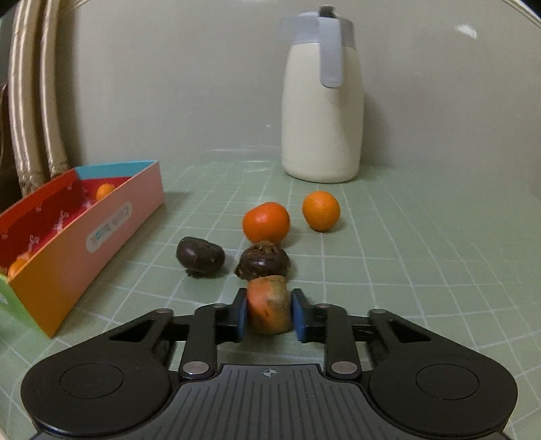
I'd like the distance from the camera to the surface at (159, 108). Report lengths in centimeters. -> 47.8 centimeters, roughly.
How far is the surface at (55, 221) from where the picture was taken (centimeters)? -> 26.0 centimeters or so.
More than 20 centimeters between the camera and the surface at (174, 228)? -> Yes.
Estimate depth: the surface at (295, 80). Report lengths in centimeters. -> It's 30.0 centimeters away.
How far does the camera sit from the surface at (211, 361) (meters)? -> The camera is 0.060 meters from the surface at (211, 361).
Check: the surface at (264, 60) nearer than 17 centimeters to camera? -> No.
